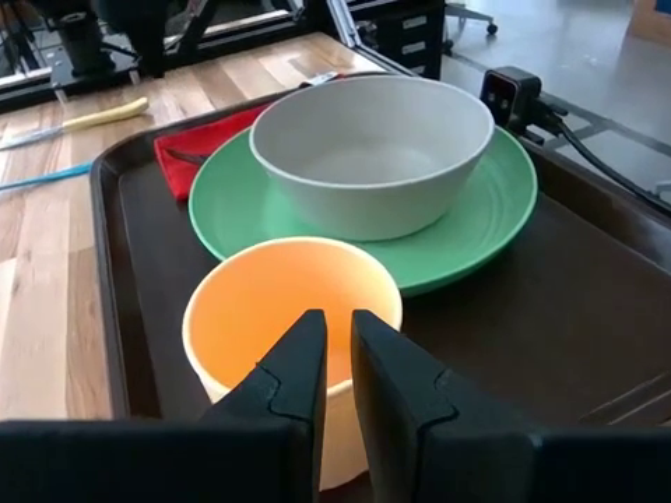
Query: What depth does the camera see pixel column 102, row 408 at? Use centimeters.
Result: 25.5 centimeters
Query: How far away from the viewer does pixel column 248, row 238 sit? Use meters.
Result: 0.345 meters
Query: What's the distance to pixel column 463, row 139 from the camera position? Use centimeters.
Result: 35.1 centimeters
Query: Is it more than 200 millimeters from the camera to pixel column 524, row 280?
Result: yes
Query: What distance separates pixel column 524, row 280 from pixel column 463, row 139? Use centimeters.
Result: 11.7 centimeters
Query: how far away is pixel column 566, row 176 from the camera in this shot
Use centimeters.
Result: 36.0 centimeters
